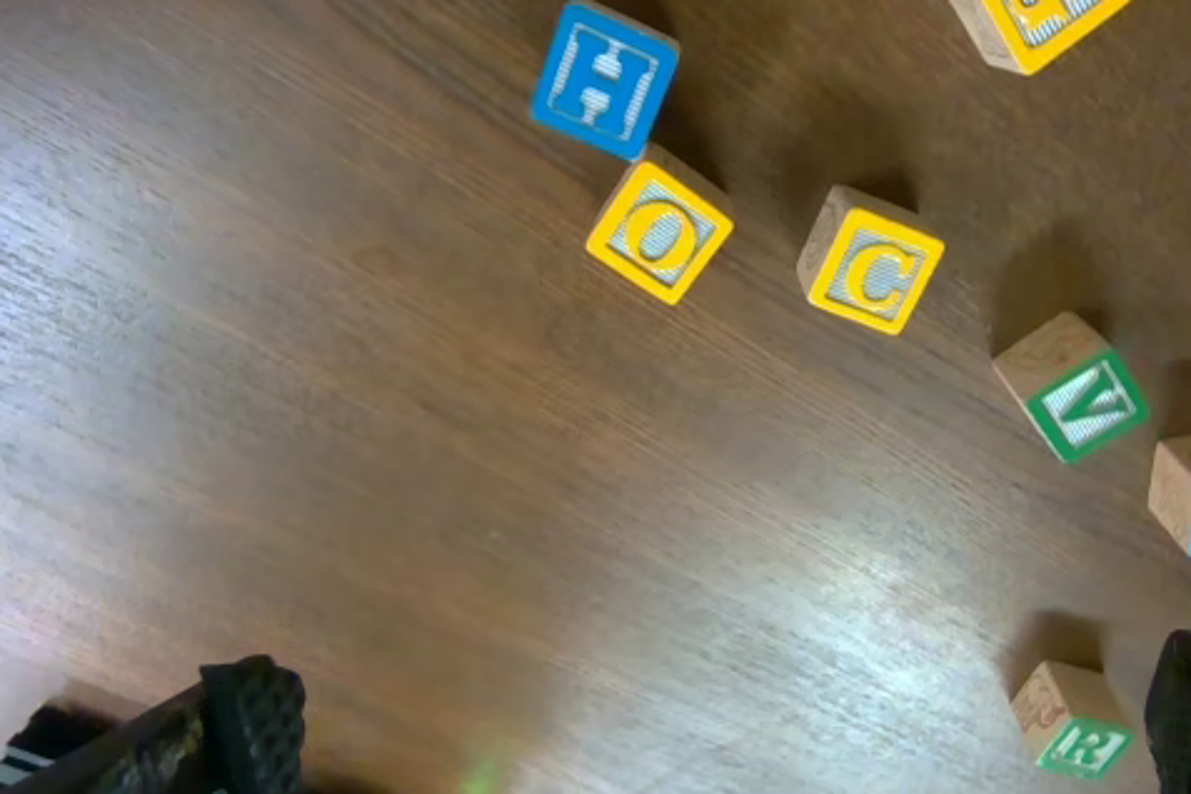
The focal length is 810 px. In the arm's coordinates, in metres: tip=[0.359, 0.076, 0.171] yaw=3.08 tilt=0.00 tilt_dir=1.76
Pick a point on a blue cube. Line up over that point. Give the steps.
Blue cube: pixel (607, 76)
Going straight down, the gripper lands at: (699, 265)
Error right in the picture: about -0.024 m
Error up in the picture: about 0.058 m
Picture right, in the arm's axes = (cos(yaw), sin(yaw)) = (cos(3.08), sin(3.08)) = (-0.998, 0.062)
Picture up, in the arm's axes = (-sin(yaw), cos(yaw)) = (-0.062, -0.998)
Move = error right * picture right + error up * picture up = -0.024 * (-0.998, 0.062) + 0.058 * (-0.062, -0.998) = (0.020, -0.059) m
Target = tip + move = (0.359, 0.076) + (0.020, -0.059) = (0.379, 0.017) m
Length of the move = sqrt(0.020^2 + (-0.059)^2) = 0.062 m
Lined up before moving (within 0.02 m)? 0.062 >= 0.02, so no
